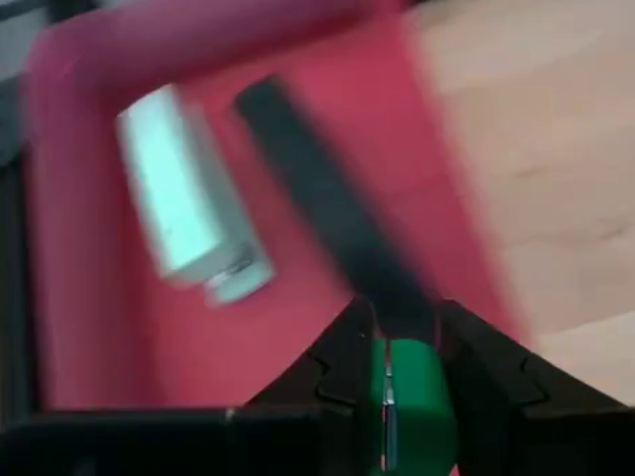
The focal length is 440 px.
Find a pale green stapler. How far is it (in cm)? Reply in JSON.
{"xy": [180, 191], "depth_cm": 20.4}
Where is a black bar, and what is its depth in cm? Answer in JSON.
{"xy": [316, 191], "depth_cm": 19.3}
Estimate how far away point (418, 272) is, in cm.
18.3
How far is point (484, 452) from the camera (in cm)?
6.8
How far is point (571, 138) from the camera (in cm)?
24.0
